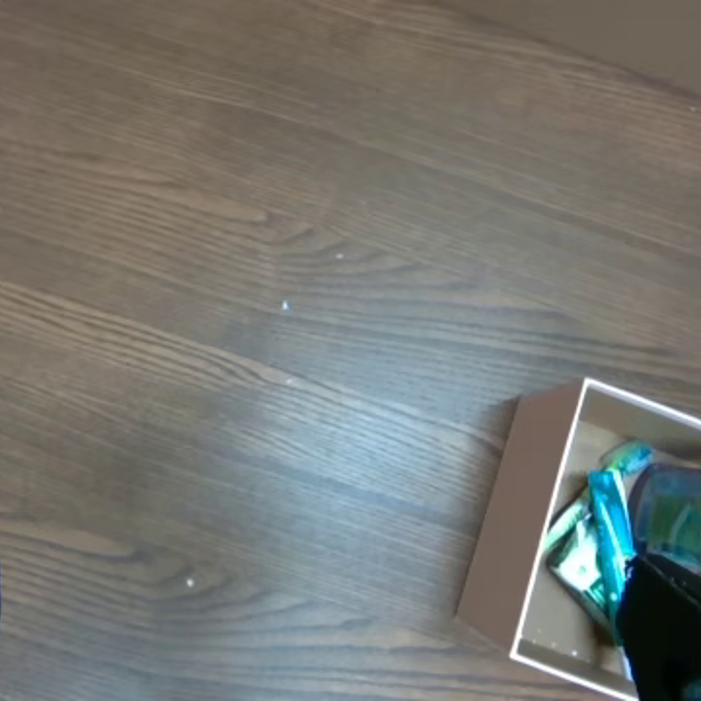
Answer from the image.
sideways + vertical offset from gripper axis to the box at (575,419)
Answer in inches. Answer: 6.8 to the right, then 6.0 down
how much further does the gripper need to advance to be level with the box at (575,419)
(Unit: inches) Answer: 11.3
